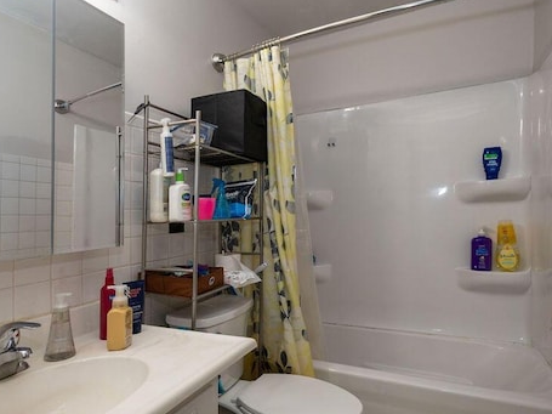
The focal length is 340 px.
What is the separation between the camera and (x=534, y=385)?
5.52 ft

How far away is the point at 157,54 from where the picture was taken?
1.37m

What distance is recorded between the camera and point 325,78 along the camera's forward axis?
239cm

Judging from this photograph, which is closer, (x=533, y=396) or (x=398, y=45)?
(x=533, y=396)

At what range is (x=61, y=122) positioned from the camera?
0.93m

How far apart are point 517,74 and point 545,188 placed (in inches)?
27.1

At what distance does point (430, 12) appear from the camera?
2.14 metres

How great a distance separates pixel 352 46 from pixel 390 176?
896 millimetres

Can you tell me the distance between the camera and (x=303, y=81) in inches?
97.0

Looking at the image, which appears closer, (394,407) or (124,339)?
(124,339)

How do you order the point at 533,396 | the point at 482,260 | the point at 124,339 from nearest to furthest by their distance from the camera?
the point at 124,339, the point at 533,396, the point at 482,260

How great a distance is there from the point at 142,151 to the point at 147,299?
0.57 metres

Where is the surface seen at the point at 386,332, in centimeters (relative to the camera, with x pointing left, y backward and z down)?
(-66, -216, 76)

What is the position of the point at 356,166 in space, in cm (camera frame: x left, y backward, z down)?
(-51, -229, -26)

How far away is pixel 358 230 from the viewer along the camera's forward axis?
227 centimetres

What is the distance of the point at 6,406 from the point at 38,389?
7 centimetres

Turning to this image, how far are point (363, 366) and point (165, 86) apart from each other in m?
1.93

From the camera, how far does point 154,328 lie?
1.07 metres

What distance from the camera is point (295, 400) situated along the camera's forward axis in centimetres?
125

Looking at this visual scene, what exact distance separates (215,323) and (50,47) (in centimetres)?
104

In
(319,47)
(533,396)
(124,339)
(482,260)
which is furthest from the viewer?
(319,47)

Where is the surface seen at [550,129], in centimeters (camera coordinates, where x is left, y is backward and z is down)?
(-122, -168, -35)

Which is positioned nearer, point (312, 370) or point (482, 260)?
point (312, 370)
